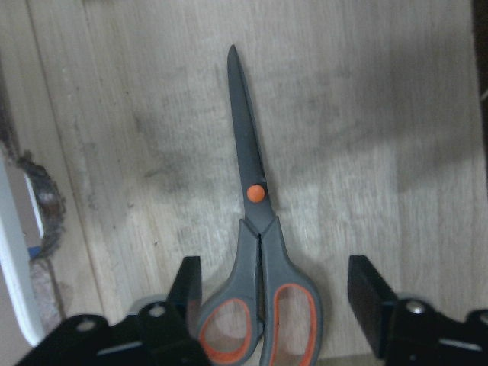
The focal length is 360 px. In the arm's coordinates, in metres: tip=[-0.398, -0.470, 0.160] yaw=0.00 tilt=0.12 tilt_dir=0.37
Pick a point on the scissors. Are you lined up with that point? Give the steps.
Scissors: at (261, 248)
Spot straight below the gripper: (263, 238)
Error right in the image ≈ -0.001 m
Error up in the image ≈ -0.006 m
Image right, in the arm's axes = (cos(yaw), sin(yaw)) = (cos(0.00), sin(0.00)) = (1.000, 0.000)
Image up, in the arm's axes = (-sin(yaw), cos(yaw)) = (0.000, 1.000)
Move = error right * image right + error up * image up = -0.001 * (1.000, 0.000) + (-0.006) * (0.000, 1.000) = (-0.001, -0.006) m
Target = tip + move = (-0.398, -0.470) + (-0.001, -0.006) = (-0.399, -0.476) m
Length of the move = sqrt((-0.001)^2 + (-0.006)^2) = 0.006 m
Lined up (within 0.02 m)? 0.006 < 0.02, so yes
